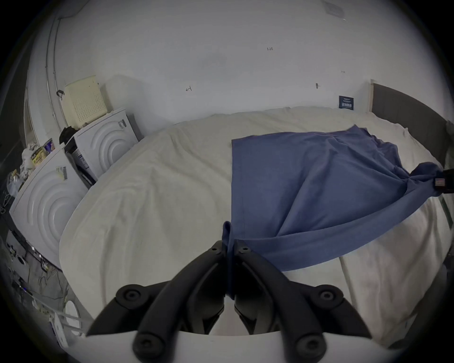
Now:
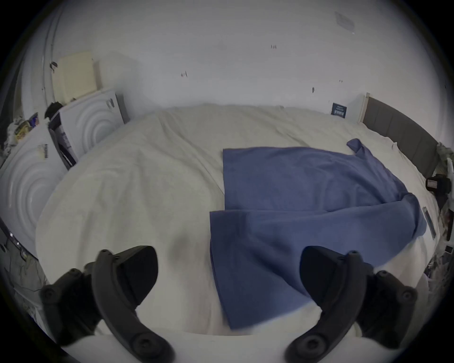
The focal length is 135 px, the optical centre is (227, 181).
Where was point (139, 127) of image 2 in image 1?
[152, 145]
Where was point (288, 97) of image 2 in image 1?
[292, 96]
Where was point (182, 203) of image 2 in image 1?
[192, 215]
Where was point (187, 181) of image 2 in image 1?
[196, 195]
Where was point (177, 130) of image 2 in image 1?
[187, 146]
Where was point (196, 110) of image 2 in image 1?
[204, 122]
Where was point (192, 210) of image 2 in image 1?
[201, 221]
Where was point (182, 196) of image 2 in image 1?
[192, 209]
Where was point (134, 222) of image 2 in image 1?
[151, 234]
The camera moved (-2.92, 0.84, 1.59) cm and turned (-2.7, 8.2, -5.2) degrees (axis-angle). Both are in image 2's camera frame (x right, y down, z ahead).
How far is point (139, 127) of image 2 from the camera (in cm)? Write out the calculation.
Same point in image 1: (152, 145)
Lens distortion: too large to triangulate
Estimated depth ≈ 56.6 cm
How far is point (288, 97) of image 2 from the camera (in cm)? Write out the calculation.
Same point in image 1: (292, 96)
Lens distortion: too large to triangulate
Estimated depth ≈ 81.8 cm
